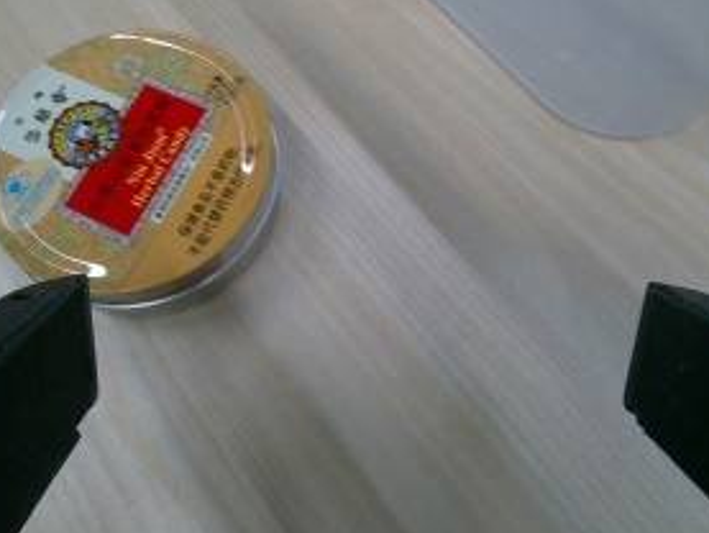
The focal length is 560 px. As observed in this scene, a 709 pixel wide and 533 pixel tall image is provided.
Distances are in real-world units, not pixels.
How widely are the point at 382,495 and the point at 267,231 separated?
7.0cm

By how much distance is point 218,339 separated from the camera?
13.7 centimetres

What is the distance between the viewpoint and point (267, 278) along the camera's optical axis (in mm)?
142

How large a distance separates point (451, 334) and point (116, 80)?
104 millimetres

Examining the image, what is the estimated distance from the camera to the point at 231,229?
0.396ft

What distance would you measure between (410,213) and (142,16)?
0.10 metres

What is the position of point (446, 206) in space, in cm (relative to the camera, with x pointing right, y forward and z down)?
(2.4, 15.0, -1.6)

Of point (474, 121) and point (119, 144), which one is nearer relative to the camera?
point (119, 144)

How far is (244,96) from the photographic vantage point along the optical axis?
131 millimetres

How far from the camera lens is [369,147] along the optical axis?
0.506 feet

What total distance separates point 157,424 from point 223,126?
73mm

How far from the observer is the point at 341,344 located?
0.454 feet

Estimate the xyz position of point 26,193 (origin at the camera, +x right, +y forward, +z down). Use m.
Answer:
(-0.075, 0.121, -0.017)

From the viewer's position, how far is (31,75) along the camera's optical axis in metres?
0.13

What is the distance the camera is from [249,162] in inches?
4.95

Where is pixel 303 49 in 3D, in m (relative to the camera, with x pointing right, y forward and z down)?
(-0.015, 0.162, -0.064)

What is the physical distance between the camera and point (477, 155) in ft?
0.51

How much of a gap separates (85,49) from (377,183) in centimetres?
8.2

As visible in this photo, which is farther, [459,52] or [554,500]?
[459,52]

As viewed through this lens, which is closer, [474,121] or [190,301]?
[190,301]

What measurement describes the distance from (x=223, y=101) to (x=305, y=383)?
2.78 inches
